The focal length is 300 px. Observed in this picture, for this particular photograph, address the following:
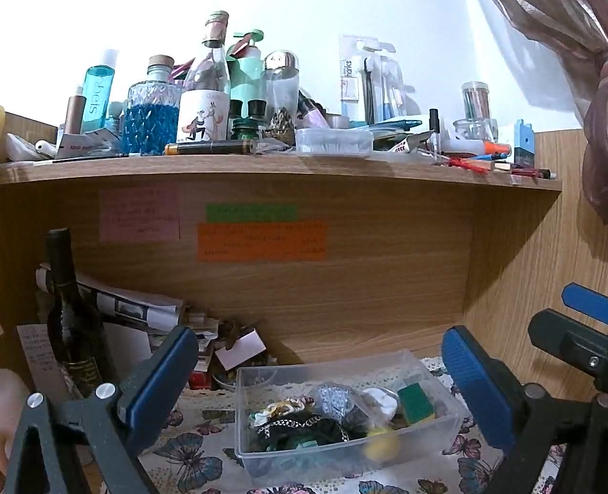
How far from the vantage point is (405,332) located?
557 millimetres

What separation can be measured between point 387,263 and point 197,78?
0.426 metres

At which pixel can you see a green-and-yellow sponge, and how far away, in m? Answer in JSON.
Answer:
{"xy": [414, 405], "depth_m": 0.329}

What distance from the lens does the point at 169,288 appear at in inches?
17.65

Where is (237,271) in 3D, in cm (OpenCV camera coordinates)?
(-10.7, 3.9, 46.8)

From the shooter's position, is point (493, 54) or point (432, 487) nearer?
point (432, 487)

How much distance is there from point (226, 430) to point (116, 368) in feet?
0.563

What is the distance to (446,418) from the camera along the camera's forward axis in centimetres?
26.3

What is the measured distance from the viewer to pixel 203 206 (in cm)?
43.8

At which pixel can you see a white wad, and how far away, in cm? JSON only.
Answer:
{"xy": [381, 403], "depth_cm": 33.2}

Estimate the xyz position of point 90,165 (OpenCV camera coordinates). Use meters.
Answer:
(-0.188, -0.070, 0.201)

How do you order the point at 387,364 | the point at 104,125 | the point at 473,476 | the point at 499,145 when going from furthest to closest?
the point at 387,364
the point at 499,145
the point at 104,125
the point at 473,476

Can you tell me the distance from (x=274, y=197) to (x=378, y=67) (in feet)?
0.895

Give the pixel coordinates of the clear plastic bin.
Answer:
(417, 443)

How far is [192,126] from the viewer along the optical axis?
244 mm

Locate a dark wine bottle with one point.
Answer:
(69, 319)

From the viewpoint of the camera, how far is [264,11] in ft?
1.317

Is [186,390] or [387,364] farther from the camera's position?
[387,364]

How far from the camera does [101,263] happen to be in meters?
0.413

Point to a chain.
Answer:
[287,422]

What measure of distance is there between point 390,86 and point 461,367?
46.2 cm

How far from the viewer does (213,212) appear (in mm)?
443
